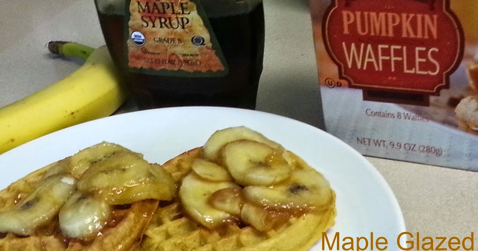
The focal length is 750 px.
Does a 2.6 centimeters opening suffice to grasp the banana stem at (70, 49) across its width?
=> yes
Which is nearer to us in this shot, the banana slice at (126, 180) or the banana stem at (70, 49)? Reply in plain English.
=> Weighing the banana slice at (126, 180) against the banana stem at (70, 49) for camera distance, the nearer is the banana slice.
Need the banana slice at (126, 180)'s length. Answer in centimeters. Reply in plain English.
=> The estimated length of the banana slice at (126, 180) is 4.3 centimeters.
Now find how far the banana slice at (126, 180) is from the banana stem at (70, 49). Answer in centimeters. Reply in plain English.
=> The vector from the banana stem at (70, 49) to the banana slice at (126, 180) has a length of 24.5 centimeters.
